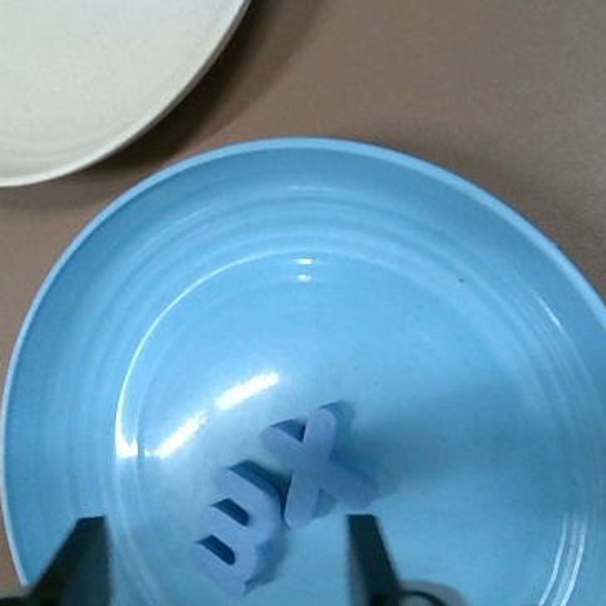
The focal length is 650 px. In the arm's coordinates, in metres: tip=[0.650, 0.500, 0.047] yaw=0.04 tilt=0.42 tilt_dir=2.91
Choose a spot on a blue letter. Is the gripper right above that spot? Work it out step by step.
Blue letter: at (241, 530)
Spot straight below the gripper: (274, 505)
Offset right in the image ~ -0.011 m
Offset up in the image ~ -0.010 m
Image right, in the arm's axes = (cos(yaw), sin(yaw)) = (cos(0.04), sin(0.04)) = (0.999, 0.040)
Image up, in the arm's axes = (-sin(yaw), cos(yaw)) = (-0.040, 0.999)
Move = offset right * image right + offset up * image up = -0.011 * (0.999, 0.040) + (-0.010) * (-0.040, 0.999) = (-0.011, -0.010) m
Goal = tip + move = (0.650, 0.500) + (-0.011, -0.010) = (0.639, 0.490) m
Length of the move = sqrt((-0.011)**2 + (-0.010)**2) = 0.015 m
Lined up (within 0.02 m)? 0.015 < 0.02, so yes
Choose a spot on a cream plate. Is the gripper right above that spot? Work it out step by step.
Cream plate: at (34, 25)
Spot straight below the gripper: (274, 505)
Offset right in the image ~ -0.093 m
Offset up in the image ~ 0.162 m
Image right, in the arm's axes = (cos(yaw), sin(yaw)) = (cos(0.04), sin(0.04)) = (0.999, 0.040)
Image up, in the arm's axes = (-sin(yaw), cos(yaw)) = (-0.040, 0.999)
Move = offset right * image right + offset up * image up = -0.093 * (0.999, 0.040) + 0.162 * (-0.040, 0.999) = (-0.099, 0.158) m
Goal = tip + move = (0.650, 0.500) + (-0.099, 0.158) = (0.551, 0.658) m
Length of the move = sqrt((-0.099)**2 + 0.158**2) = 0.186 m
Lined up (within 0.02 m)? 0.186 >= 0.02, so no
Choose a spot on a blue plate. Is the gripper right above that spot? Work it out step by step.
Blue plate: at (467, 322)
Spot straight below the gripper: (274, 505)
Offset right in the image ~ 0.055 m
Offset up in the image ~ 0.055 m
Image right, in the arm's axes = (cos(yaw), sin(yaw)) = (cos(0.04), sin(0.04)) = (0.999, 0.040)
Image up, in the arm's axes = (-sin(yaw), cos(yaw)) = (-0.040, 0.999)
Move = offset right * image right + offset up * image up = 0.055 * (0.999, 0.040) + 0.055 * (-0.040, 0.999) = (0.053, 0.057) m
Goal = tip + move = (0.650, 0.500) + (0.053, 0.057) = (0.703, 0.557) m
Length of the move = sqrt(0.053**2 + 0.057**2) = 0.078 m
Lined up (within 0.02 m)? 0.078 >= 0.02, so no
